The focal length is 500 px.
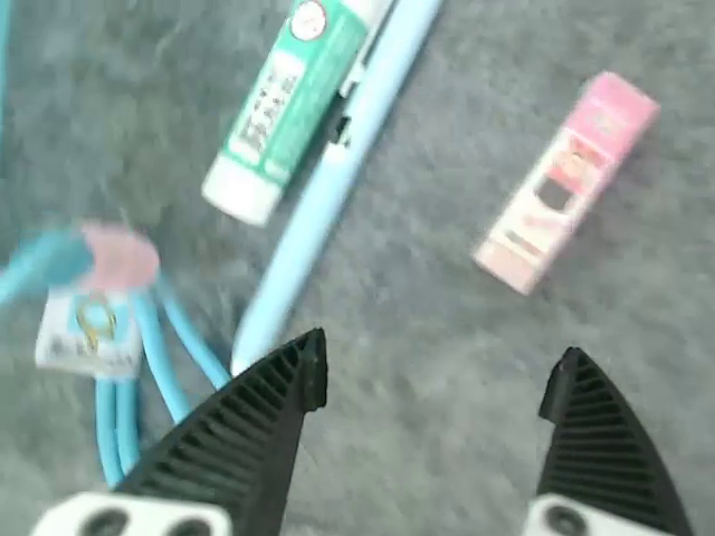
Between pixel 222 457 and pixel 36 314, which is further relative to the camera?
pixel 36 314

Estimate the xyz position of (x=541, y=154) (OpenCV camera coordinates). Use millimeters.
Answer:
(51, -34, 149)

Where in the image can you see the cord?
(123, 412)

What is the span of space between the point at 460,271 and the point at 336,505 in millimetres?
85

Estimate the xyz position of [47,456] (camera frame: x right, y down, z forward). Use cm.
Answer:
(-10.6, 6.2, 16.6)

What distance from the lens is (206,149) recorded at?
154 millimetres

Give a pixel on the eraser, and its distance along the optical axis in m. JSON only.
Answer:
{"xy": [563, 183], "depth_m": 0.140}

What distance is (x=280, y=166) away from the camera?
14.4 cm

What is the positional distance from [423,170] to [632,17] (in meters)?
0.07

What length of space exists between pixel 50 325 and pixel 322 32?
0.12 metres

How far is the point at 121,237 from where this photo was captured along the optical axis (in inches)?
6.18

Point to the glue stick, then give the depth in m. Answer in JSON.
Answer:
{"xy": [294, 106], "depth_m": 0.140}

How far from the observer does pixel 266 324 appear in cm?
15.6

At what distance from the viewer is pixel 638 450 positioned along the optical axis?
9.0 cm

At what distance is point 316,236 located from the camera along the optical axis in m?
0.15

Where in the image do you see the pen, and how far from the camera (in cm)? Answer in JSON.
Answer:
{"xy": [336, 166], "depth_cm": 14.6}

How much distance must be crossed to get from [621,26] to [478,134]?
50 millimetres

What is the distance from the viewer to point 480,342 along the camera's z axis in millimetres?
155

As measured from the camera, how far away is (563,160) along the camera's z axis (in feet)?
0.46
